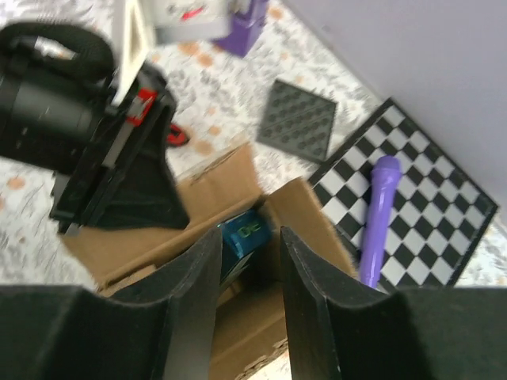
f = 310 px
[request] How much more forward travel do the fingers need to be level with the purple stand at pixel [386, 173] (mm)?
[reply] 281 mm
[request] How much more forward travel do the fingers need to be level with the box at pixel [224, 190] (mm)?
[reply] 88 mm
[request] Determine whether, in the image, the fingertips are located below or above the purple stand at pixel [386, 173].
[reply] Below
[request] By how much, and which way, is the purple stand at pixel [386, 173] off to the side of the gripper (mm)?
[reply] 223 mm to the right
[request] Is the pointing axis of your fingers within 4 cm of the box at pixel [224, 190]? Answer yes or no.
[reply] No
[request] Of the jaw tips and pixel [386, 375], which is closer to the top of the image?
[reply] The jaw tips
